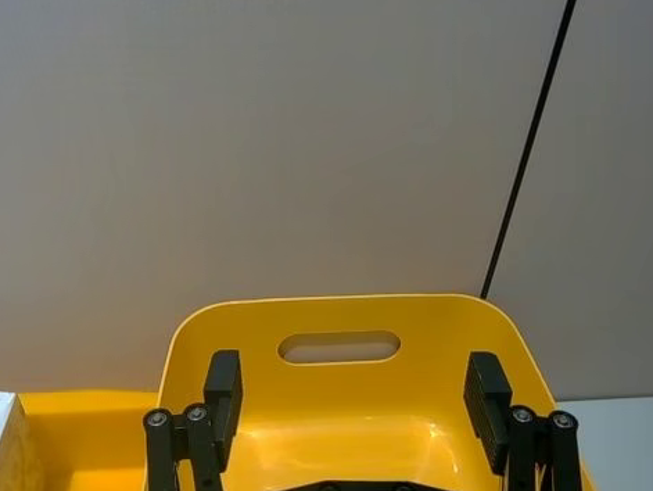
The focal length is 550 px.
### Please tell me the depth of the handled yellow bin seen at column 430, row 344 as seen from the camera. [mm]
~364 millimetres.

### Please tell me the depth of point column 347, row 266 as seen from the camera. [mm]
~322 millimetres.

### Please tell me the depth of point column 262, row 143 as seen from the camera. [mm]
~266 millimetres.

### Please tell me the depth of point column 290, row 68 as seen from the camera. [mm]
~244 millimetres.

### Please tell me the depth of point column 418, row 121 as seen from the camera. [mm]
~265 millimetres.

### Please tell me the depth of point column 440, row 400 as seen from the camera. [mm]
~394 millimetres.

